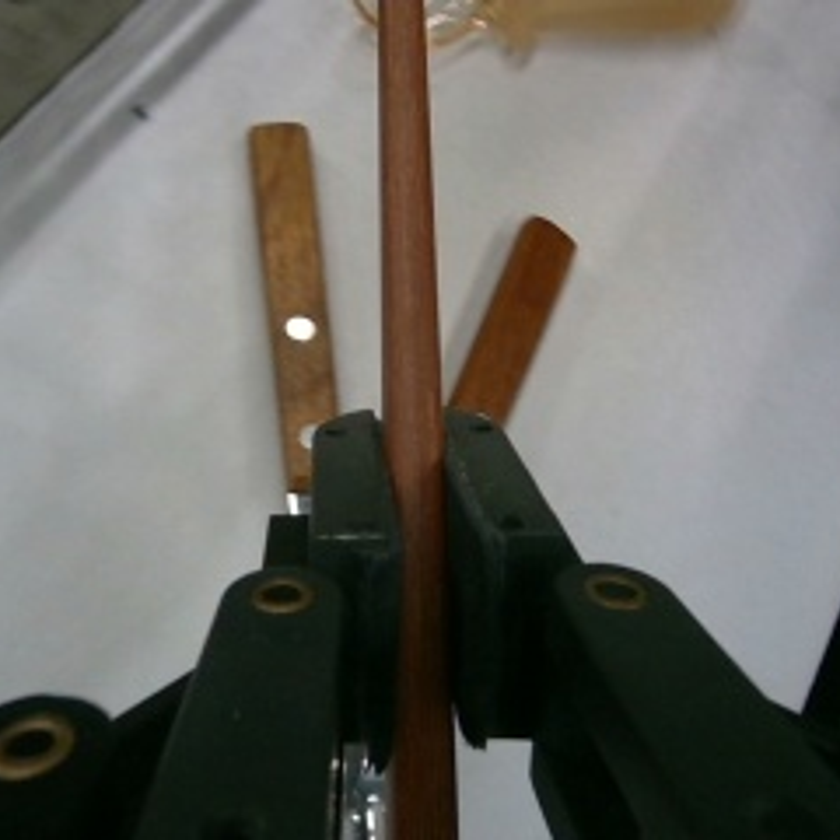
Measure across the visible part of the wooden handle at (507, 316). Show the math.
Physical span ~ 1.6 cm
Endpoints: (487, 308), (545, 332)
Span in the image = sqrt((545 - 487)**2 + (332 - 308)**2) = 63 px
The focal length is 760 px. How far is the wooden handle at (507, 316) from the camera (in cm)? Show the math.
Depth = focal length * physical span / span in the image = 760 * 1.6 / 63 = 19.3 cm
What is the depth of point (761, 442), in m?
0.197
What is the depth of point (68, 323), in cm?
18.1
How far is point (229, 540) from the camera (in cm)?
17.0
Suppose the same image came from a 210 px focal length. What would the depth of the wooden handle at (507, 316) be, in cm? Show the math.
Depth = focal length * physical span / span in the image = 210 * 1.6 / 63 = 5.3 cm
